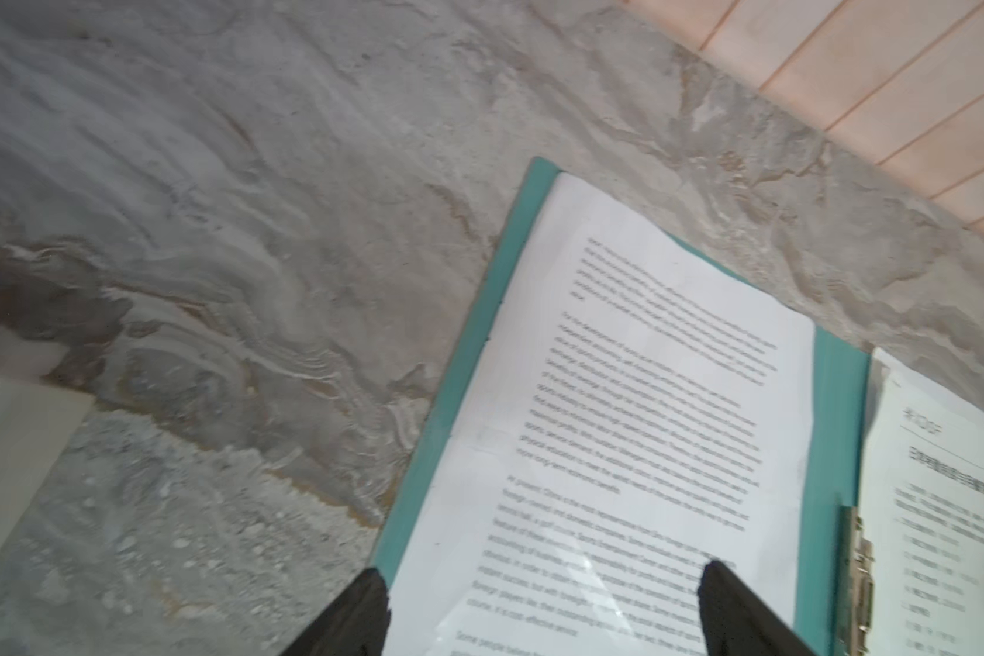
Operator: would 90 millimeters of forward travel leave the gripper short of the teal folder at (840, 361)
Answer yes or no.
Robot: yes
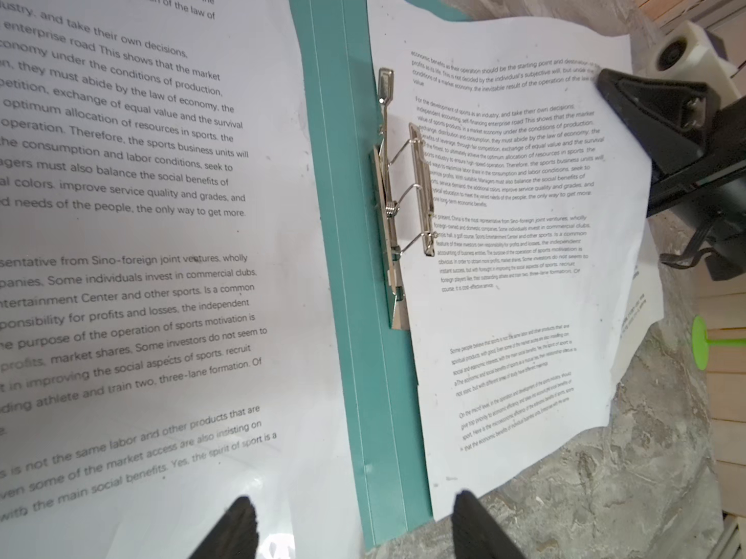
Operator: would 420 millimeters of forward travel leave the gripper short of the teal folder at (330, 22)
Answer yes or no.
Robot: no
